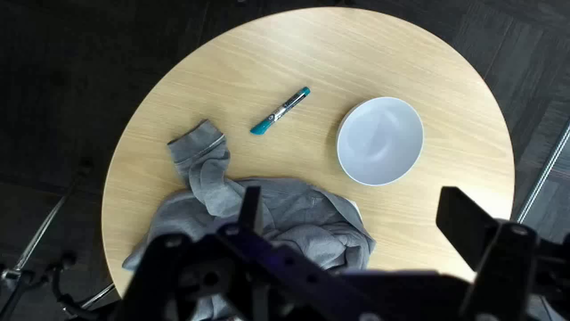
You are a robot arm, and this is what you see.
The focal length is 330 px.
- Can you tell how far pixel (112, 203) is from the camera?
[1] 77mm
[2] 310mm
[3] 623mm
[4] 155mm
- 3
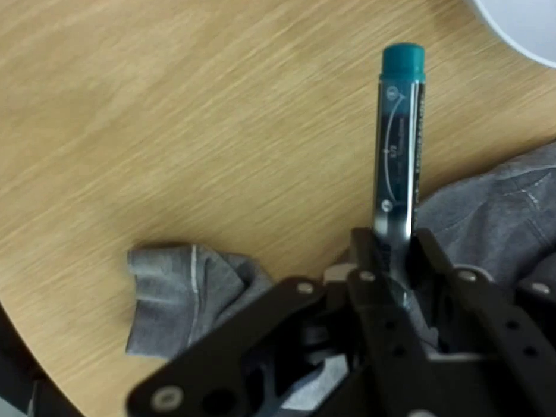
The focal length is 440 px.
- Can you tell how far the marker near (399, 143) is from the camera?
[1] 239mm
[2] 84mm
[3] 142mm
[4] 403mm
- 3
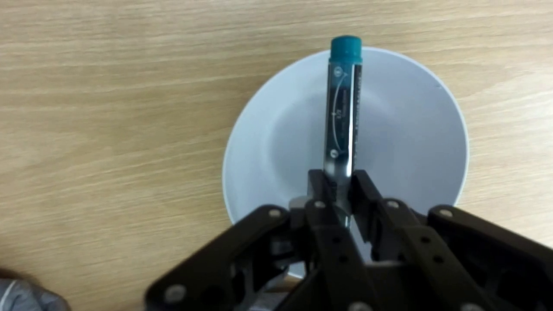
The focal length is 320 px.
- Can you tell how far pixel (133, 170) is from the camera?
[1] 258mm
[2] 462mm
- 1
